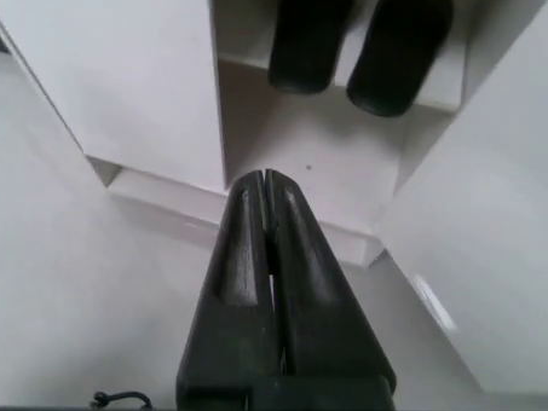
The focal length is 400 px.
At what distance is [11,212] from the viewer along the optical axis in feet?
2.64

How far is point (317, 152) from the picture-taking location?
72.1 centimetres

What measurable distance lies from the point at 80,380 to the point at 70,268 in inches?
8.31

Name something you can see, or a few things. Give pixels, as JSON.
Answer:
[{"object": "black slippers", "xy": [401, 50]}]

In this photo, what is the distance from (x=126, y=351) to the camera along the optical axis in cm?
71.9

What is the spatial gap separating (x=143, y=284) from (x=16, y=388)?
298 millimetres

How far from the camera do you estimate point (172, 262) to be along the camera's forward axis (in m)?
0.77

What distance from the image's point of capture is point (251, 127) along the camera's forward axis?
2.409 feet

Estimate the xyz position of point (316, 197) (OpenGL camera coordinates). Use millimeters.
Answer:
(70, 14, -683)

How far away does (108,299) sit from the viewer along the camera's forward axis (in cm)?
74.0

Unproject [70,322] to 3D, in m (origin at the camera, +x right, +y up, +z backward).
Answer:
(-0.396, -0.228, -0.734)

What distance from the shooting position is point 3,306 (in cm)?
73.6

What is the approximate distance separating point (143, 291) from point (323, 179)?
0.40 metres

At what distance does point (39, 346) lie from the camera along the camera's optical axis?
28.13 inches

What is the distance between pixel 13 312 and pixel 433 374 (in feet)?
2.60
